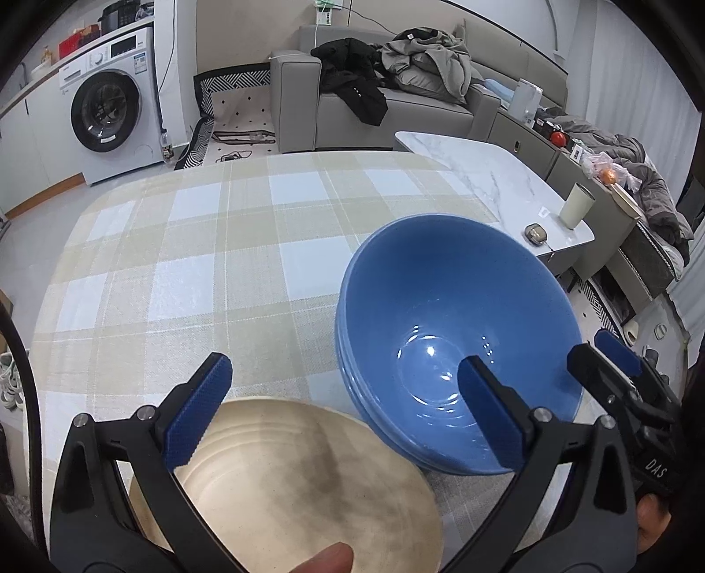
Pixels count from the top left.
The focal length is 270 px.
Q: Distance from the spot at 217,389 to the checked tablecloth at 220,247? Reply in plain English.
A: The distance separating the checked tablecloth at 220,247 and the spot at 217,389 is roughly 283 mm.
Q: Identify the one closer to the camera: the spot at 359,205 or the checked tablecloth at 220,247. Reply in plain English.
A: Comparing how far the spot at 359,205 and the checked tablecloth at 220,247 are from the camera, the nearer is the checked tablecloth at 220,247.
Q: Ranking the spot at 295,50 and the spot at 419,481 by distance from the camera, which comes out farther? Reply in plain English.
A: For the spot at 295,50 versus the spot at 419,481, the deeper object is the spot at 295,50.
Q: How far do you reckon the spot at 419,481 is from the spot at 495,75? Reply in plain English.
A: The estimated distance from the spot at 495,75 to the spot at 419,481 is 3209 mm.
